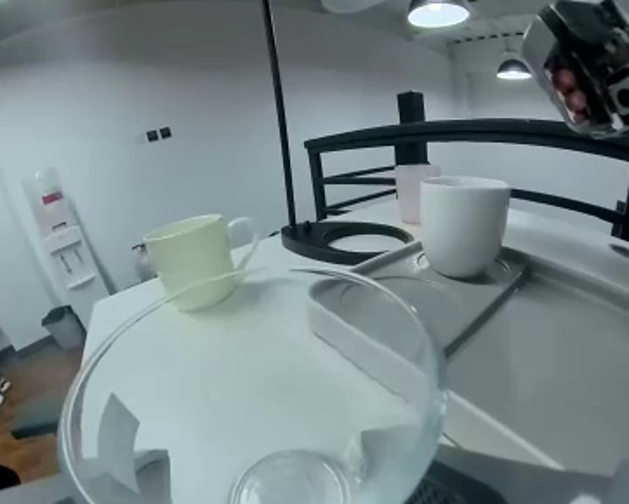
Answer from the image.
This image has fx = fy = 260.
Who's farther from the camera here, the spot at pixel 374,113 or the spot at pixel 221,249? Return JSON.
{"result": "spot at pixel 374,113"}
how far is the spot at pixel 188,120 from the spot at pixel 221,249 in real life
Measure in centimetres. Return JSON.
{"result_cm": 238}
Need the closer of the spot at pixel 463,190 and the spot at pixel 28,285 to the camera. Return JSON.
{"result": "spot at pixel 463,190"}
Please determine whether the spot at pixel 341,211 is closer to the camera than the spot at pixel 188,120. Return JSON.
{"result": true}
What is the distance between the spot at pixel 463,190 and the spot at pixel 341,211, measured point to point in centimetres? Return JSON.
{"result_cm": 130}
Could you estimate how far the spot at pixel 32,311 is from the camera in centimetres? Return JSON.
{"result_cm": 127}
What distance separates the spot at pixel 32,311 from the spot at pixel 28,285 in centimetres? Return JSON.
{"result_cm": 22}
